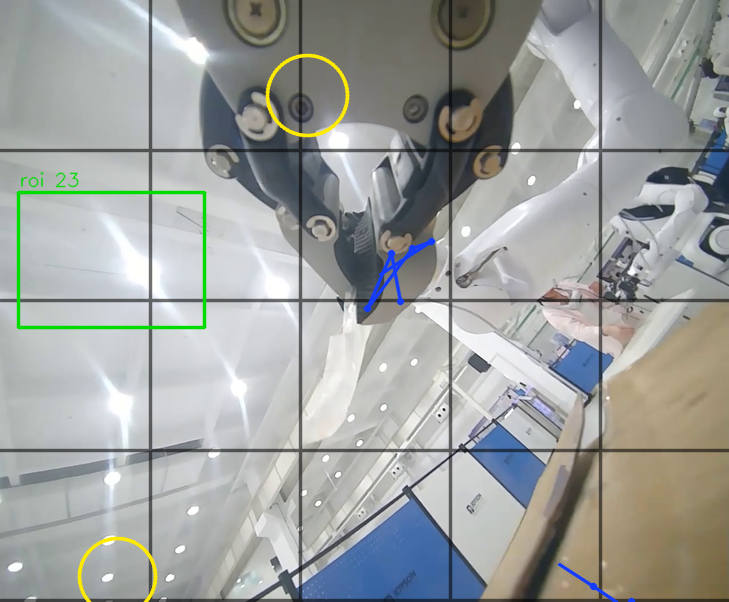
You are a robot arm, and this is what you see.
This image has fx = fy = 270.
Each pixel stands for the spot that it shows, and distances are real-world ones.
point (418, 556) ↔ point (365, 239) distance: 2.9 m
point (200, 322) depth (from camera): 4.5 m
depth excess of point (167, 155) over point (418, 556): 1.2 m
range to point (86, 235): 3.2 m
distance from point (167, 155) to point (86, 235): 1.4 m
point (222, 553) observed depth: 6.7 m
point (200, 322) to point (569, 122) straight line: 8.2 m
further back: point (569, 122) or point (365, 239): Point (569, 122)
